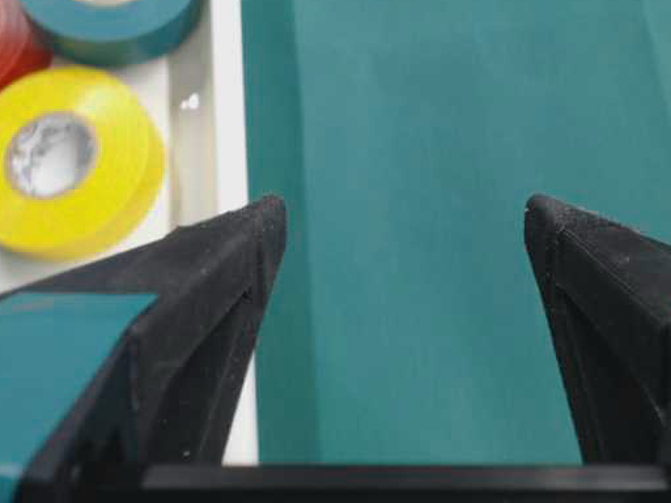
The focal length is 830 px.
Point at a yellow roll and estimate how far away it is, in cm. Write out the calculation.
Location: (115, 156)
Edge pixels: (68, 67), (68, 259)
Size in pixels = 259 - 67 = 192 px
Physical size ≈ 7.4 cm
Distance from the camera = focal length · physical size / size in pixels = 830 · 7.4 / 192 = 32.0 cm
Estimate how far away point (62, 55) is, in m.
0.323
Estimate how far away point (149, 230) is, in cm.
31.5
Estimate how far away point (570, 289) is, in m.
0.141
